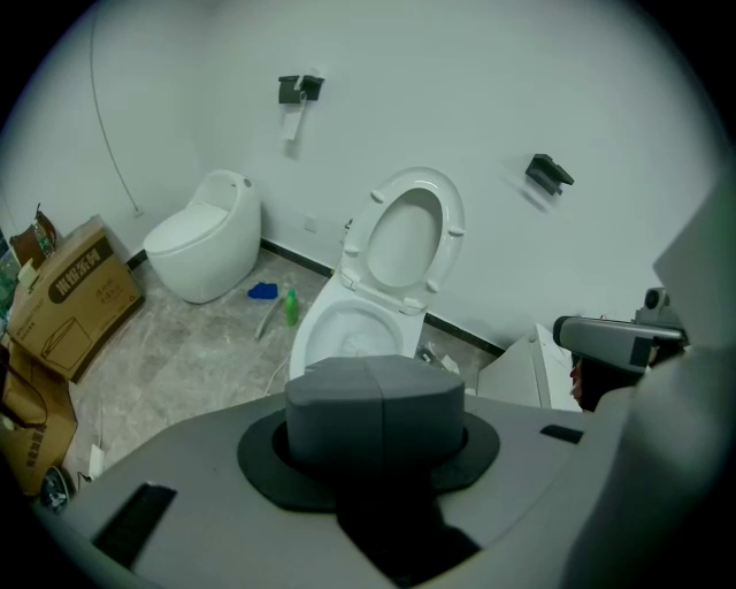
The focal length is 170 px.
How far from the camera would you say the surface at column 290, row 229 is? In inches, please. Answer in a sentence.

The estimated depth of the surface at column 290, row 229 from the camera is 40.7 in.

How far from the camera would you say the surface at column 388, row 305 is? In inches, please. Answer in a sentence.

The estimated depth of the surface at column 388, row 305 from the camera is 24.2 in.

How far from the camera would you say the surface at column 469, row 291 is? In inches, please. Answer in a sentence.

The estimated depth of the surface at column 469, row 291 from the camera is 36.0 in.

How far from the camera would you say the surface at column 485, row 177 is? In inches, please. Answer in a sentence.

The estimated depth of the surface at column 485, row 177 from the camera is 22.0 in.

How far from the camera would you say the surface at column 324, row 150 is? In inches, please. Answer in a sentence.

The estimated depth of the surface at column 324, row 150 from the camera is 26.9 in.

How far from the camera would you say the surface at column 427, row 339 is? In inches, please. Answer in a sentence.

The estimated depth of the surface at column 427, row 339 from the camera is 42.3 in.

